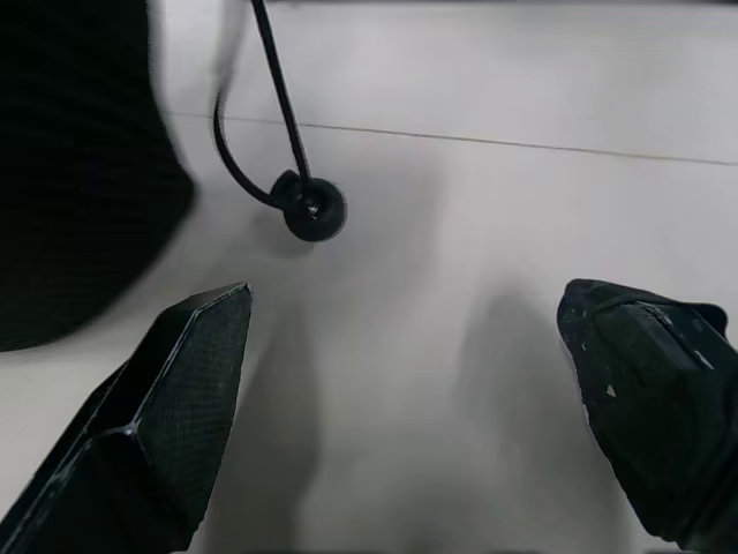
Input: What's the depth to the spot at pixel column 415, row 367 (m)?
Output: about 0.108 m
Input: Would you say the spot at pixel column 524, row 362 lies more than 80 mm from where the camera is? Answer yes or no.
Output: yes
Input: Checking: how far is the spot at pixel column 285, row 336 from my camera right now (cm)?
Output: about 11.5 cm
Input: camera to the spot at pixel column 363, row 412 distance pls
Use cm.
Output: about 10.1 cm
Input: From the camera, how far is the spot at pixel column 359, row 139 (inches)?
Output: about 6.7 in
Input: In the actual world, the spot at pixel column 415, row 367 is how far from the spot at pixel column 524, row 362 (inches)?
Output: about 1.0 in
